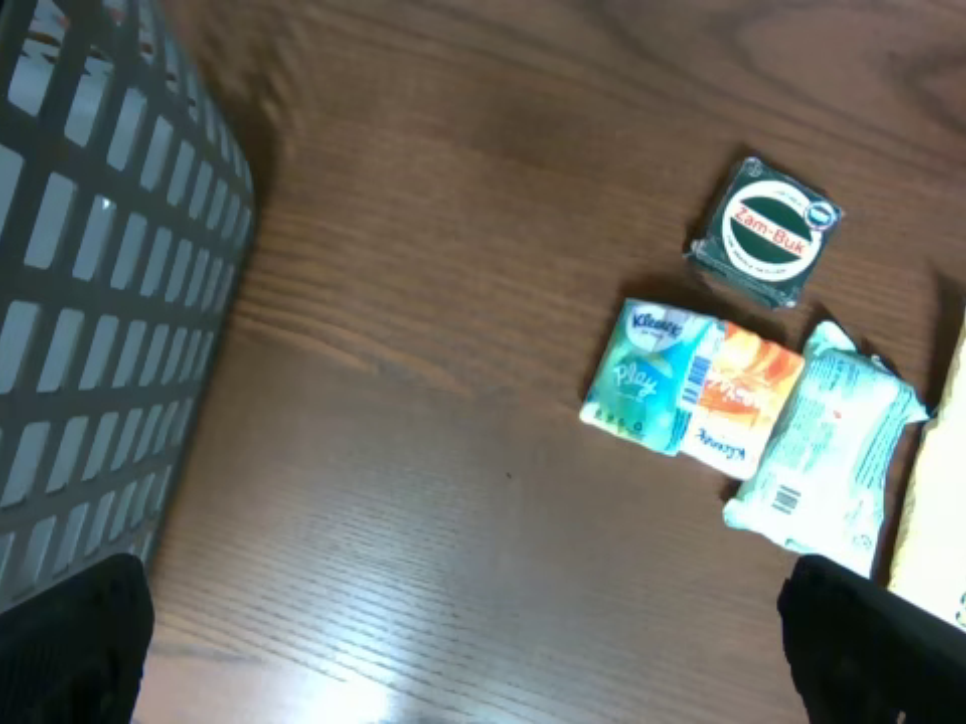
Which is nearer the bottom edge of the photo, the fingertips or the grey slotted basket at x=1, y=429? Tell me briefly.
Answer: The fingertips are nearer the bottom of the photo than the grey slotted basket at x=1, y=429.
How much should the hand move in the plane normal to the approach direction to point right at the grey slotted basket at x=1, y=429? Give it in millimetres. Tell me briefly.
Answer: Shift 132 mm left and 28 mm down.
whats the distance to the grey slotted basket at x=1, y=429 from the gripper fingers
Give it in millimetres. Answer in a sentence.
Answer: The distance separating the grey slotted basket at x=1, y=429 from the fingertips is 162 mm.
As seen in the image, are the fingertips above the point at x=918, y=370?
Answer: No.
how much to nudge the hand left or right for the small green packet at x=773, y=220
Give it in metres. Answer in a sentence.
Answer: To be in line with the small green packet at x=773, y=220, the fingertips should slide 0.173 m right.
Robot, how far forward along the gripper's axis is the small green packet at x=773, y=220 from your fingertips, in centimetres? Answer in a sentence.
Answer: In the gripper's forward direction, the gap from the tips to the small green packet at x=773, y=220 measures 28.6 cm.
